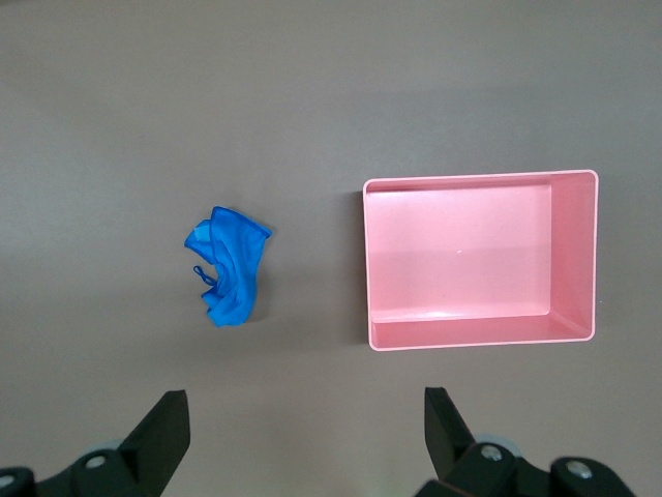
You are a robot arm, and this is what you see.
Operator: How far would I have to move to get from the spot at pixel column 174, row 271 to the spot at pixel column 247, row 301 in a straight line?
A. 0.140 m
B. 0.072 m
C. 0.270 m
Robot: A
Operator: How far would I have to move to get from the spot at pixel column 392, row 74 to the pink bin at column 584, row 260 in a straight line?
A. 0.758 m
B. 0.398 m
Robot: B
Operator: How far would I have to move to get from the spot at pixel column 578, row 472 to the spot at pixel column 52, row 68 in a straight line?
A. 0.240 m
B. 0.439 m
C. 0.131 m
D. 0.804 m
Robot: D
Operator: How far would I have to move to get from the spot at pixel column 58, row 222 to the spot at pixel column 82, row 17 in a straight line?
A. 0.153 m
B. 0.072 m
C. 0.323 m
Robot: C
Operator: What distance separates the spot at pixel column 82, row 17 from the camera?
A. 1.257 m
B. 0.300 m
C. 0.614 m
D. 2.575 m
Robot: C
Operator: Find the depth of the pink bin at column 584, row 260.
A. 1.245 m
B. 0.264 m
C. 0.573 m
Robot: C
